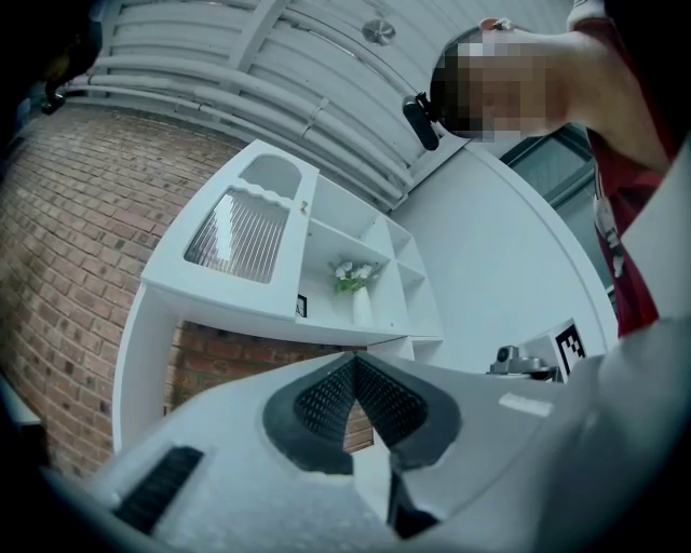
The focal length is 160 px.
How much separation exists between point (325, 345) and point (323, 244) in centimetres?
41.6

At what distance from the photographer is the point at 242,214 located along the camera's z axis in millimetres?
347

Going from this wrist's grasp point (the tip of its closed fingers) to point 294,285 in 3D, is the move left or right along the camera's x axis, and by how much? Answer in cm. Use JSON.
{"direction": "left", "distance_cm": 12.5}

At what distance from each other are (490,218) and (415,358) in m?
1.022

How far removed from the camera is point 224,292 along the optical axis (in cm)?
24.5

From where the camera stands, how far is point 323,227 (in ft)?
1.707

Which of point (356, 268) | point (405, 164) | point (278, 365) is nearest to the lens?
point (278, 365)

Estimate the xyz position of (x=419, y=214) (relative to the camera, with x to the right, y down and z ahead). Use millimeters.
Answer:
(669, -570, 1430)

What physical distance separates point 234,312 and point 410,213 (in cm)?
165.9

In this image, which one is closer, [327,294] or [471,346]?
[327,294]

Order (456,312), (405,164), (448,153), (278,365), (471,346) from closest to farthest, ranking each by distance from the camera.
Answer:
1. (278,365)
2. (471,346)
3. (456,312)
4. (448,153)
5. (405,164)

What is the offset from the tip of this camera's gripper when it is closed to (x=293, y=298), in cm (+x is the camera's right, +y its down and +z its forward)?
(-12.3, -0.3, 21.2)

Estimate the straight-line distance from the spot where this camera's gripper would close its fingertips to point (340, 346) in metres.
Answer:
0.640

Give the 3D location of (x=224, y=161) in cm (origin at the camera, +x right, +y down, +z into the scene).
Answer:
(-75.0, -67.7, 71.5)

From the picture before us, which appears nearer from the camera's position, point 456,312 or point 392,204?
point 456,312

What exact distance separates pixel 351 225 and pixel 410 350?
69.3 centimetres

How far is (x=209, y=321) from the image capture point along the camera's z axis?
333 millimetres

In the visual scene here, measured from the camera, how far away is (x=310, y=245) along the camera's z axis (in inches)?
23.08

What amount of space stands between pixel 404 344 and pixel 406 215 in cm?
139.4

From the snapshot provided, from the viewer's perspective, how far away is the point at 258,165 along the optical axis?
447mm

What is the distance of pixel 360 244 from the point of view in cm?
60.2

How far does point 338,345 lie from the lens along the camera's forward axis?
2.250ft

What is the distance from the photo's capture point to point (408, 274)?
801 mm

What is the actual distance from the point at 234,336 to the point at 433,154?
1.983 metres

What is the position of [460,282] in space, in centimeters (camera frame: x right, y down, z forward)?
(74.4, 5.6, 96.5)

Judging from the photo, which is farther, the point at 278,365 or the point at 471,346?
the point at 471,346

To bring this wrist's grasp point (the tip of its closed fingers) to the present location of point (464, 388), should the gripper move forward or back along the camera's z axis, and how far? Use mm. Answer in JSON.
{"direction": "back", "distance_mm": 57}
